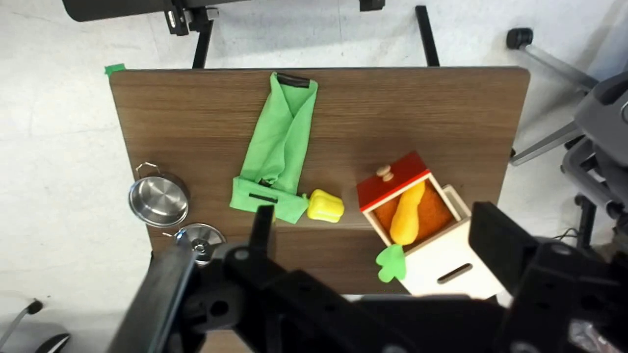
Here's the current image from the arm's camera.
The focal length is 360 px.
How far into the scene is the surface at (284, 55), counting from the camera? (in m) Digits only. 1.137
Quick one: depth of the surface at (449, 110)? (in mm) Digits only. 527
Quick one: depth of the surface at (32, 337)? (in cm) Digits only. 177.2
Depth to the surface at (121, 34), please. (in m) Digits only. 1.142
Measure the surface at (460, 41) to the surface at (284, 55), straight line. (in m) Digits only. 0.545
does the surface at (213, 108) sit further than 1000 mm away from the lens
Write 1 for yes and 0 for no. 0
